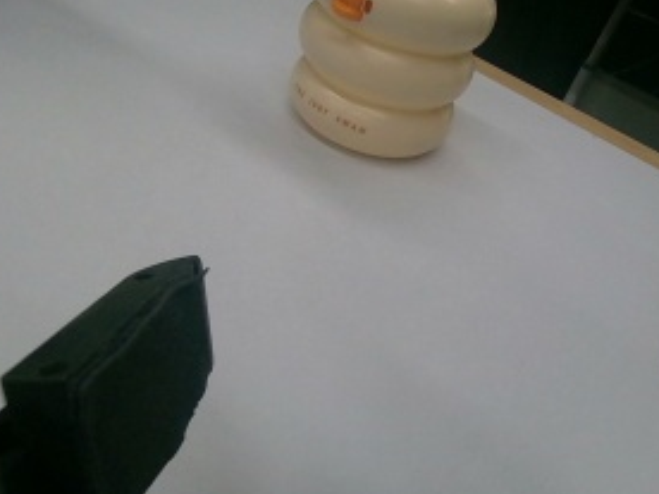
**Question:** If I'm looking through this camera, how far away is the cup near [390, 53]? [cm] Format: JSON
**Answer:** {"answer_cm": 25.7}

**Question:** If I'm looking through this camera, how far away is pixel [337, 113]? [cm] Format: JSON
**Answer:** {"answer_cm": 28.3}

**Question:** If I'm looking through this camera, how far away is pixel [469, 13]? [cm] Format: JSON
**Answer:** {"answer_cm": 24.6}

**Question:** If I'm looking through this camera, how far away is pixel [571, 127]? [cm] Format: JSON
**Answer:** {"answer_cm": 41.4}

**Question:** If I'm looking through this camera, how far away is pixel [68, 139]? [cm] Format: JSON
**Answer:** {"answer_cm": 25.5}

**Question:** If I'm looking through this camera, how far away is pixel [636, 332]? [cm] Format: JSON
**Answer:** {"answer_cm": 23.8}

